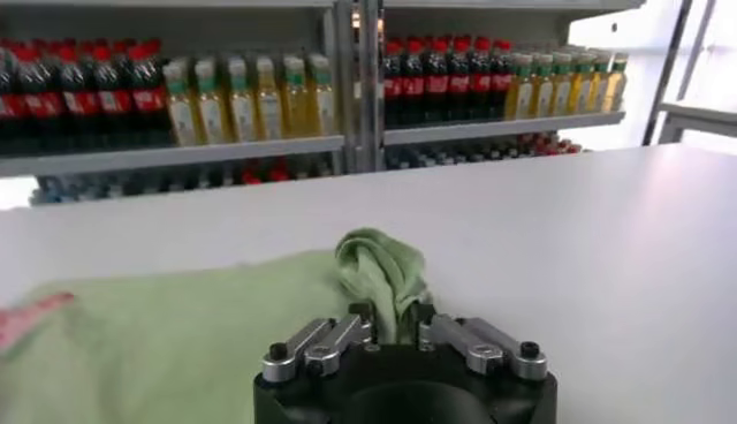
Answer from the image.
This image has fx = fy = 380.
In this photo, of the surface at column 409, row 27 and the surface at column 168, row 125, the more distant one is the surface at column 409, row 27.
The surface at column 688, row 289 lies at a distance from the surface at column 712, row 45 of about 102.0 inches.
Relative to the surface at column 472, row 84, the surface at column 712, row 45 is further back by 36.7 inches.
